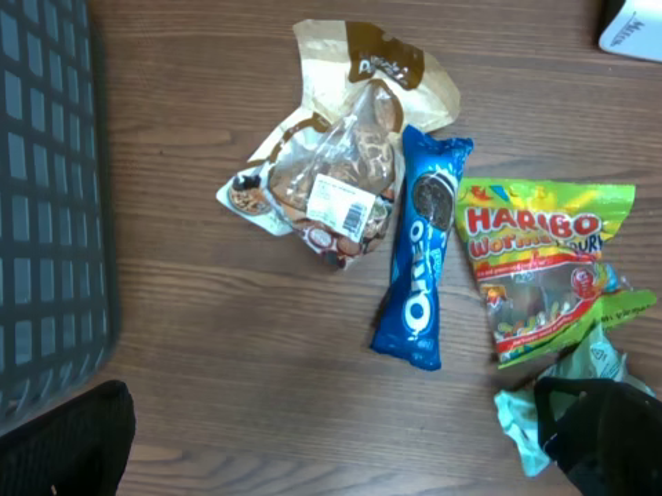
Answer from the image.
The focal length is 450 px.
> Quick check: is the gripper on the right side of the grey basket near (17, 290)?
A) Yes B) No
A)
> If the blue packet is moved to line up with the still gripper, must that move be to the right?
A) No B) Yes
A)
